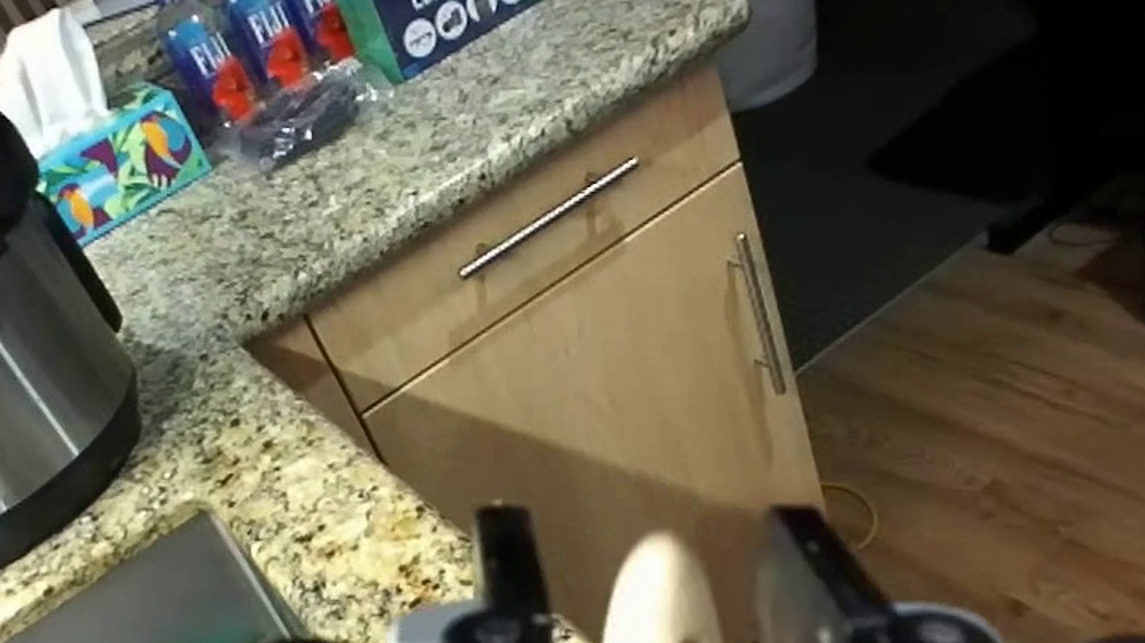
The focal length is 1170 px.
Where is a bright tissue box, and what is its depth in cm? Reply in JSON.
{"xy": [135, 162], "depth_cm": 117.7}
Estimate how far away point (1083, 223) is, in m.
1.93
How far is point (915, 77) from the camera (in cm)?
247.7
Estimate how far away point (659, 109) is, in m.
1.06
